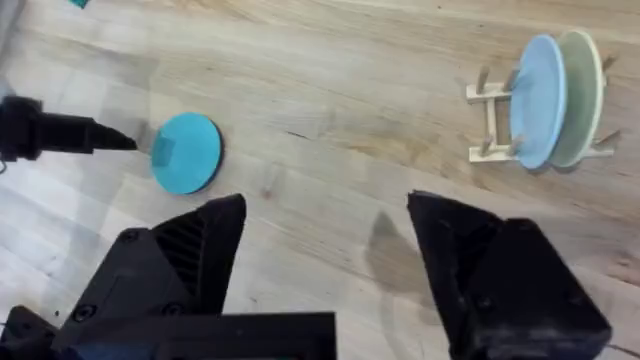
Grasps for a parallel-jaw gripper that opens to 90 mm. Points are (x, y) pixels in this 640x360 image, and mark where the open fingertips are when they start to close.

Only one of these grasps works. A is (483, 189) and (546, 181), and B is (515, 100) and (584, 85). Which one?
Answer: B

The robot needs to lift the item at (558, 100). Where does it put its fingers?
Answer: [[498, 77], [586, 67]]

